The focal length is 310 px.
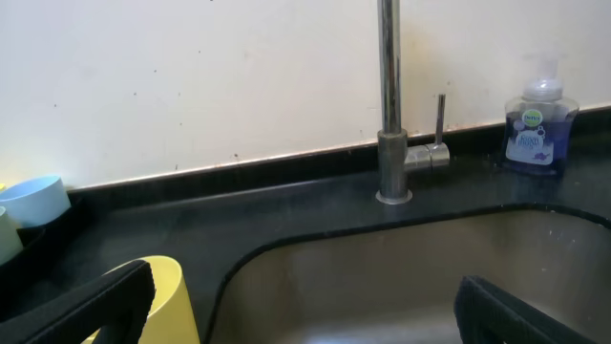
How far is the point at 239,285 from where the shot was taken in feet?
1.168

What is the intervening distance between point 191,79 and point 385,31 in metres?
0.277

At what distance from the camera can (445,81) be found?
0.487 meters

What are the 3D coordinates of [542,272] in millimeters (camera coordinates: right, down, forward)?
(304, 124, 395)

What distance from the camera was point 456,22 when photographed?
454mm

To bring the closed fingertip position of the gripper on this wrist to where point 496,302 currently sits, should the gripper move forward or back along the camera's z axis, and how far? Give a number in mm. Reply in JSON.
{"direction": "back", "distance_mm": 19}

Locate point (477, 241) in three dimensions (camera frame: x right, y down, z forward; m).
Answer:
(0.227, 0.086, 0.405)

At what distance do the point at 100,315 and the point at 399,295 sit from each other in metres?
0.424

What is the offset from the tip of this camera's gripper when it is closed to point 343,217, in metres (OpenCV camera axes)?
(0.052, 0.021, 0.317)

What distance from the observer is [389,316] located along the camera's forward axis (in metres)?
0.440

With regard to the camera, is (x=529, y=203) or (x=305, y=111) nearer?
(x=529, y=203)

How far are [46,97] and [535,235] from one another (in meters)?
0.701

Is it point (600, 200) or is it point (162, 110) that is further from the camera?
point (162, 110)

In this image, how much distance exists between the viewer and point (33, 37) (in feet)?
1.392

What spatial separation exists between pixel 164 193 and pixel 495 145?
556mm

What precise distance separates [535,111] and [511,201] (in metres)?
0.139

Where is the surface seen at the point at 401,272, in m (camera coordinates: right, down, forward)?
(0.131, 0.131, 0.418)

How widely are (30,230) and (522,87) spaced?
0.767m

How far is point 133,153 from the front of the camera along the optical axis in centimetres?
49.5

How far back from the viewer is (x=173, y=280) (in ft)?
0.800

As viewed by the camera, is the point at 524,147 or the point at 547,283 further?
the point at 524,147

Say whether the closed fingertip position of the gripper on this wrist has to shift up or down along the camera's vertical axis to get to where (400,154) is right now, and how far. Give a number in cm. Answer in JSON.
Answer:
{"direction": "up", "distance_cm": 6.1}

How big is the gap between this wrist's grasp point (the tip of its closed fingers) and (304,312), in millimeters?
354

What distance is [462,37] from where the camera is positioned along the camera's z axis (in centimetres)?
46.3

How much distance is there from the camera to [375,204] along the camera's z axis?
0.431m
